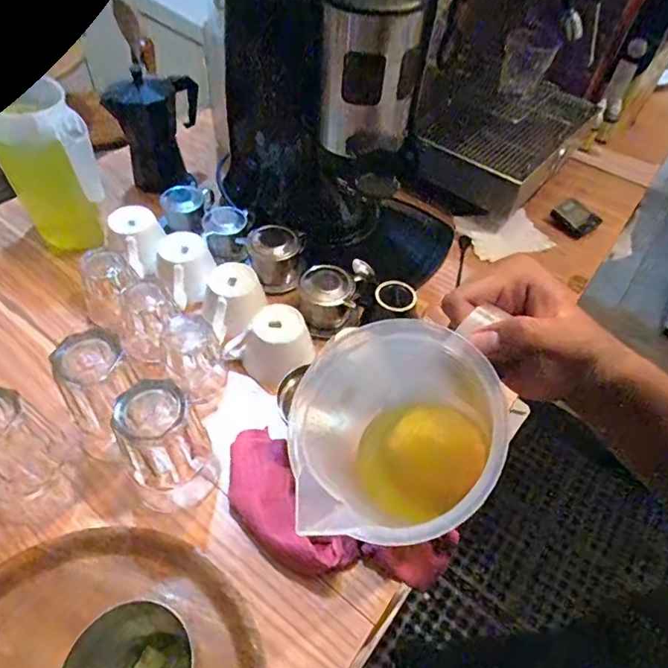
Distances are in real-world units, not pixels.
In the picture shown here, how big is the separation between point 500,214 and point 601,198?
23.1cm

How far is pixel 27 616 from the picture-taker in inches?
16.29

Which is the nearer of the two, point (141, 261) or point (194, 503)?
point (194, 503)

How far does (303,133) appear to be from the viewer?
2.203 feet

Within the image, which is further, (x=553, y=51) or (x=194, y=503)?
(x=553, y=51)

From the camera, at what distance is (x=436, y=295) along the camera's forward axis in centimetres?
71.5

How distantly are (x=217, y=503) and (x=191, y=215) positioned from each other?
0.436 meters

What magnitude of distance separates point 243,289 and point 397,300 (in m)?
0.197

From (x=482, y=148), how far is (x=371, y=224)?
28.3cm

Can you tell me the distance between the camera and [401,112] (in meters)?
0.599

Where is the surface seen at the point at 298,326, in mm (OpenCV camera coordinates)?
(-42, -9, 580)

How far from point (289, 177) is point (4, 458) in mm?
506

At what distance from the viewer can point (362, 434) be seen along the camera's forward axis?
1.301ft

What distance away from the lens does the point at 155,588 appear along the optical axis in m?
0.435

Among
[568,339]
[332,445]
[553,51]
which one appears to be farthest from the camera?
[553,51]

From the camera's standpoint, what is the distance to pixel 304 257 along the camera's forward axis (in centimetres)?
78.5

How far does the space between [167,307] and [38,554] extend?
280 mm

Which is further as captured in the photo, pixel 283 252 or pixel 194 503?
pixel 283 252

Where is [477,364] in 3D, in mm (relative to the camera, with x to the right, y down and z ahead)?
(76, 16, 257)

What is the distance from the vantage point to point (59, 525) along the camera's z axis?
0.468 meters

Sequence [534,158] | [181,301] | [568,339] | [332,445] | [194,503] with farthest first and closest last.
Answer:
[534,158] → [181,301] → [194,503] → [332,445] → [568,339]

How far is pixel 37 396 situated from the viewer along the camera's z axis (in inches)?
21.70

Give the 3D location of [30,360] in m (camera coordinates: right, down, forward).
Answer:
(-0.370, 0.033, 0.587)
